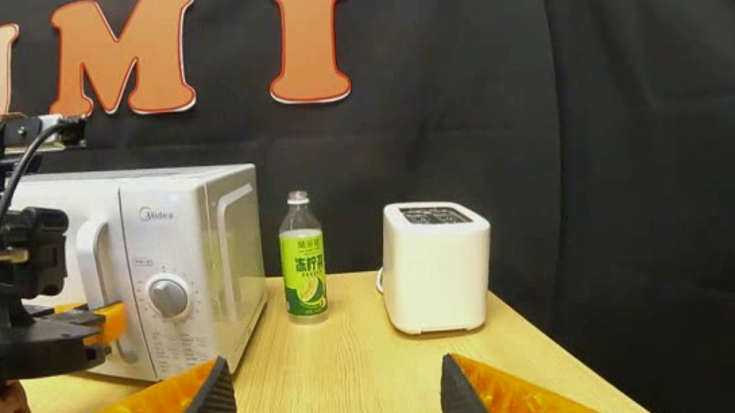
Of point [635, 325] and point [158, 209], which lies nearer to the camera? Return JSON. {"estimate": "point [158, 209]"}
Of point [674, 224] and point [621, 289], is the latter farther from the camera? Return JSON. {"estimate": true}
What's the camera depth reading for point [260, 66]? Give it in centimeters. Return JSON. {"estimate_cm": 78.6}
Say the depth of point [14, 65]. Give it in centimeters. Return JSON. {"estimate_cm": 68.7}
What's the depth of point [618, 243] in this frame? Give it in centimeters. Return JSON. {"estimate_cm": 76.4}
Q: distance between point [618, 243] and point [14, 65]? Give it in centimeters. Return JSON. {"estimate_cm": 139.0}
